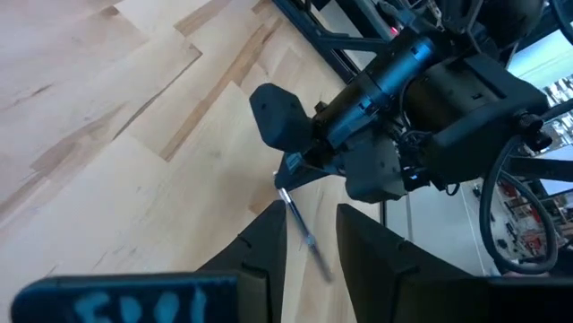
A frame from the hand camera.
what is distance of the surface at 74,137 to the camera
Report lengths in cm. 20.7 cm
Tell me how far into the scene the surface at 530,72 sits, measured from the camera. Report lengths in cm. 345.9 cm
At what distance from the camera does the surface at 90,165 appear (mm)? 207 mm
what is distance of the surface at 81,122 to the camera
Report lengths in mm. 215 mm
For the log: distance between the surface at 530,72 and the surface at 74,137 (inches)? 181.1 in
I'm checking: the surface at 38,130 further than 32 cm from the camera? no
